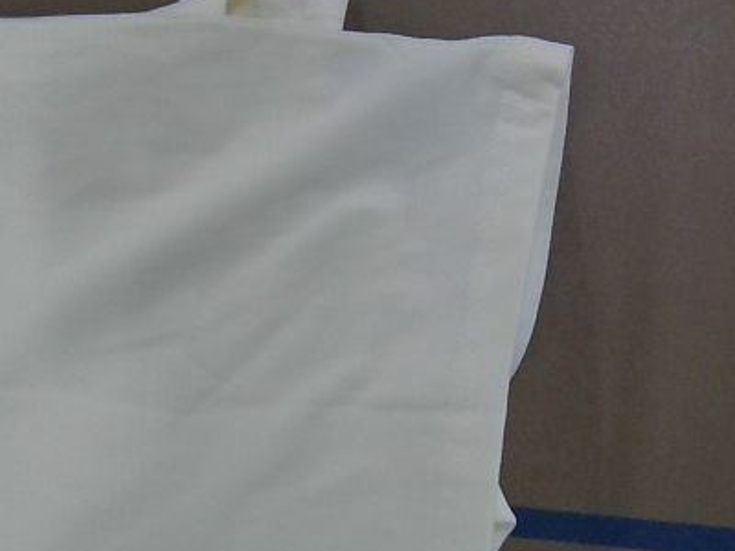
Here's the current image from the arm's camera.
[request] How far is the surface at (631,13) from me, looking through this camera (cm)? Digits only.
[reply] 28.7
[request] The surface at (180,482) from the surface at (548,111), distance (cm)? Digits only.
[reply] 16.9
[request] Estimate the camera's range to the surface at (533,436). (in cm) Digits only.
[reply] 27.1
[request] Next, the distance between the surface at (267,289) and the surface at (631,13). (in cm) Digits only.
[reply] 15.2
